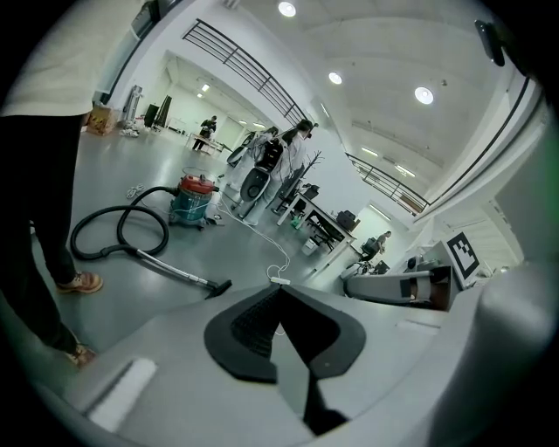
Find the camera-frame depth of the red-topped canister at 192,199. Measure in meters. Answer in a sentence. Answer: The camera sees the red-topped canister at 192,199 at a depth of 0.945 meters.
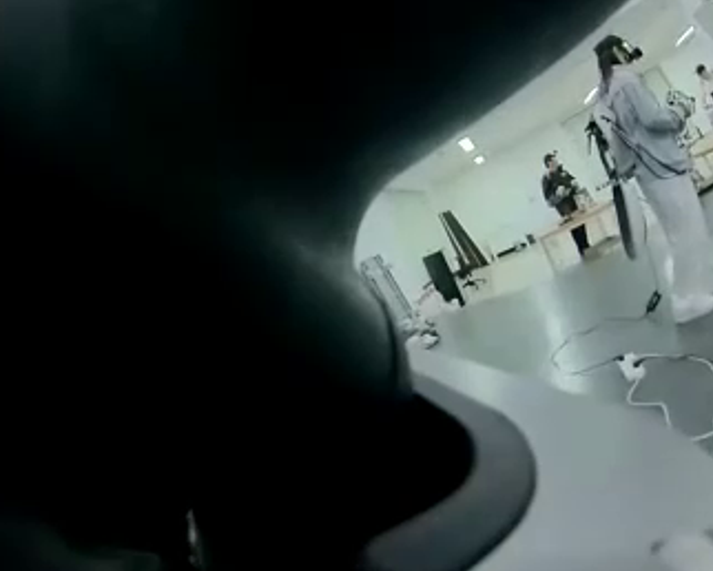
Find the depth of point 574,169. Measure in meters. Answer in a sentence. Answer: The camera sees point 574,169 at a depth of 6.200 meters.
